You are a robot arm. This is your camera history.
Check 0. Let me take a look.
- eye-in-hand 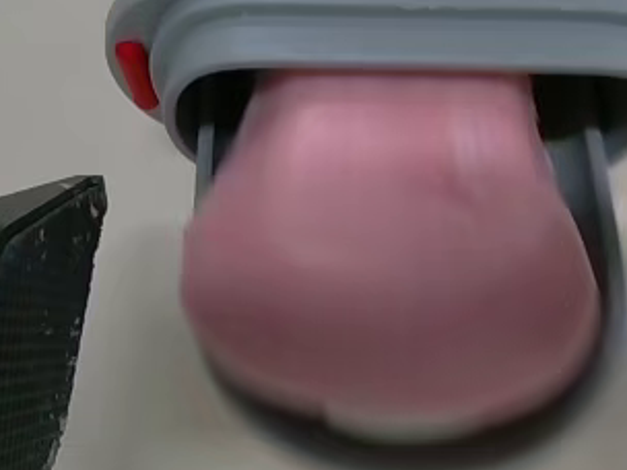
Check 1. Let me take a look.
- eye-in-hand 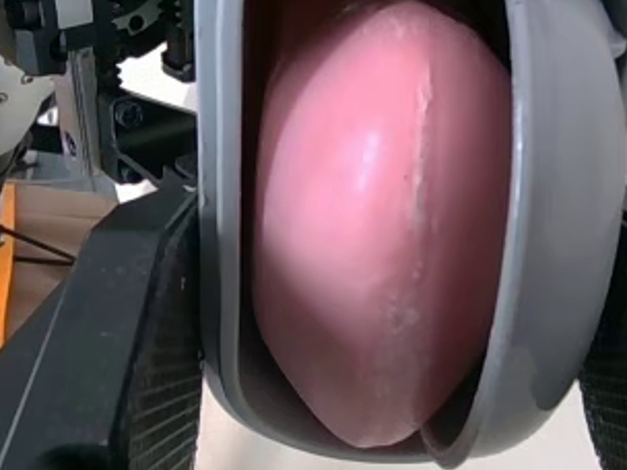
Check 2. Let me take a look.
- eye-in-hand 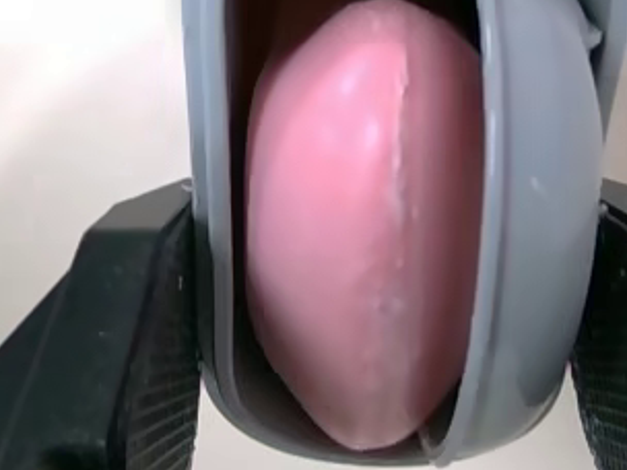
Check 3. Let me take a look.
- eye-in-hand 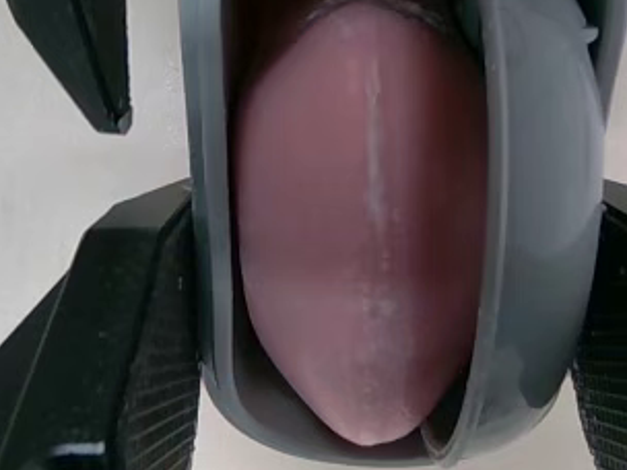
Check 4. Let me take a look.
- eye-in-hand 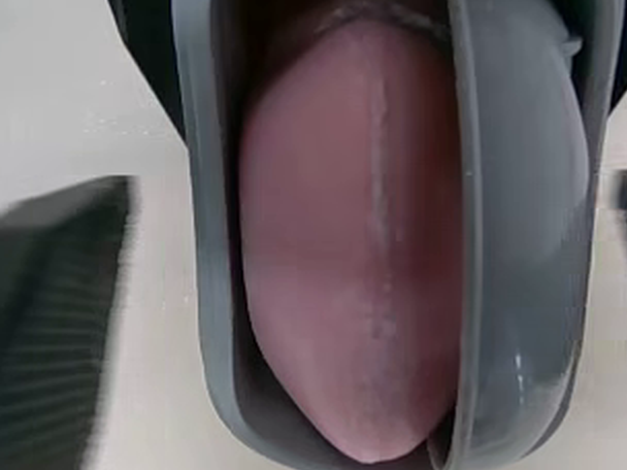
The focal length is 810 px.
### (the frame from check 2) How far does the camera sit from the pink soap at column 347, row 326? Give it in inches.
2.7 in.

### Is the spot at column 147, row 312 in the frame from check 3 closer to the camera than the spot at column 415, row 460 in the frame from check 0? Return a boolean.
True

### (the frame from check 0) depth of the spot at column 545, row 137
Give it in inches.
4.1 in.

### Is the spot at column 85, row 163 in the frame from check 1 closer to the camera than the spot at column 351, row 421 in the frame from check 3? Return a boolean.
False

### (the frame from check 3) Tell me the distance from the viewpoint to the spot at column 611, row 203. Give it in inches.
3.0 in.

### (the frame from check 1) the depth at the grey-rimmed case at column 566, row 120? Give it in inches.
2.5 in.

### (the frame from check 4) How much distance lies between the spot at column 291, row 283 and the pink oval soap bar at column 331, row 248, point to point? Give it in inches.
0.2 in.

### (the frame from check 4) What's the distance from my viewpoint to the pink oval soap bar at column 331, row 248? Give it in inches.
2.8 in.

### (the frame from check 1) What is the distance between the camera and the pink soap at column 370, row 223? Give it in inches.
2.6 in.

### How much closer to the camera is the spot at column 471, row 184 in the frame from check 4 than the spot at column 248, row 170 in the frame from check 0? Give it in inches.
0.8 in.

